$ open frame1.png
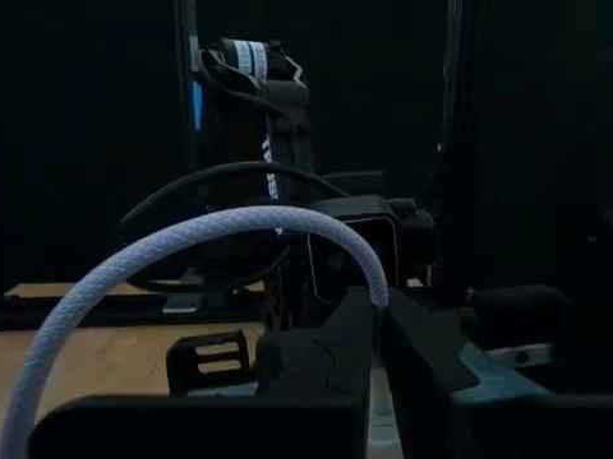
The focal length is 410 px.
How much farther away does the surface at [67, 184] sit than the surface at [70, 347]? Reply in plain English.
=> Relative to the surface at [70, 347], the surface at [67, 184] is further back by 0.59 metres.
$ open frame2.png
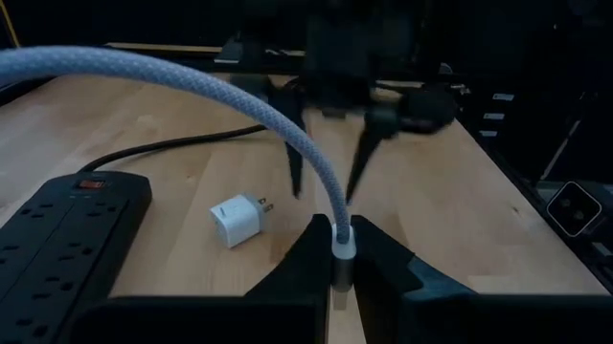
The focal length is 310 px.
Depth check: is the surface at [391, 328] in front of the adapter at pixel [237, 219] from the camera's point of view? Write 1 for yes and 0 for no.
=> 1
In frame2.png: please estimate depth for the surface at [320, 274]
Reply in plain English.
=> The distance between the lens and the surface at [320, 274] is 0.06 metres.
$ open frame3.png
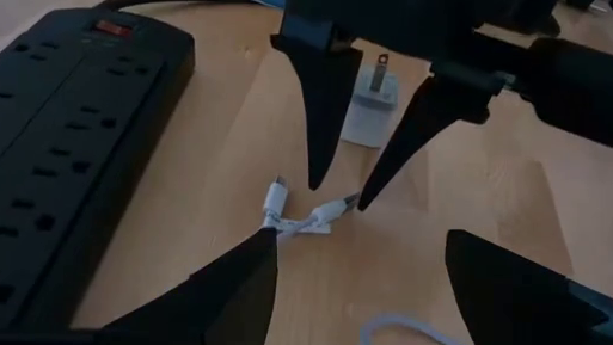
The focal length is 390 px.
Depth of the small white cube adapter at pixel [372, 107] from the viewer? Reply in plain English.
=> Along the camera's viewing axis, the small white cube adapter at pixel [372, 107] is 0.23 metres out.
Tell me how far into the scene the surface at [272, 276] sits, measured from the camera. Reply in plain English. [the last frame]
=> The distance from the camera to the surface at [272, 276] comes out to 0.10 metres.
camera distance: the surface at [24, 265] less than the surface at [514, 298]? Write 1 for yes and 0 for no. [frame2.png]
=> 0
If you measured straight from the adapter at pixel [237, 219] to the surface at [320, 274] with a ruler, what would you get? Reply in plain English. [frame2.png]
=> The direct distance between the adapter at pixel [237, 219] and the surface at [320, 274] works out to 0.21 metres.
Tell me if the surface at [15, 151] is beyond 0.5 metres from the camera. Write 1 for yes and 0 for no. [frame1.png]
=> 1
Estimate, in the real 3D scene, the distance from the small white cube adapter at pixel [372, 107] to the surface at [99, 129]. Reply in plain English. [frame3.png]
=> In the real scene, the small white cube adapter at pixel [372, 107] and the surface at [99, 129] are separated by 0.15 metres, point to point.
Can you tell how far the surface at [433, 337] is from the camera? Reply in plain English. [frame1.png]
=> Relative to the camera, the surface at [433, 337] sits at a depth of 0.07 metres.
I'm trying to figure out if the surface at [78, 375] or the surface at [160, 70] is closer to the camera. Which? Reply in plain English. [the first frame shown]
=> Of the surface at [78, 375] and the surface at [160, 70], the camera is closer to the surface at [78, 375].
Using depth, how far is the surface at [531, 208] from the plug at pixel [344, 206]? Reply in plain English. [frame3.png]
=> From the surface at [531, 208] to the plug at pixel [344, 206] it is 0.12 metres.
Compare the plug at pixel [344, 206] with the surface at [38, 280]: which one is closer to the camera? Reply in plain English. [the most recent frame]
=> Of the plug at pixel [344, 206] and the surface at [38, 280], the shallower in depth is the surface at [38, 280].
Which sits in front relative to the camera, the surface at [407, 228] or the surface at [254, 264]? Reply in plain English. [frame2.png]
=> Out of the surface at [407, 228] and the surface at [254, 264], closest to the camera is the surface at [254, 264].
